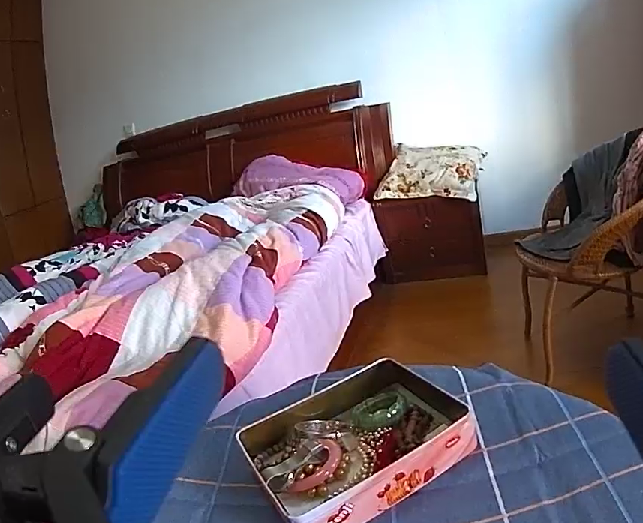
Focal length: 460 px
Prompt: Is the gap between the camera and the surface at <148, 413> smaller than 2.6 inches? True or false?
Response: False

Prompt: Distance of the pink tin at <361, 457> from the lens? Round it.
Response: 17 inches

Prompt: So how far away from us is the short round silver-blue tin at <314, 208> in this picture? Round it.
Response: The camera can't see the short round silver-blue tin from here.

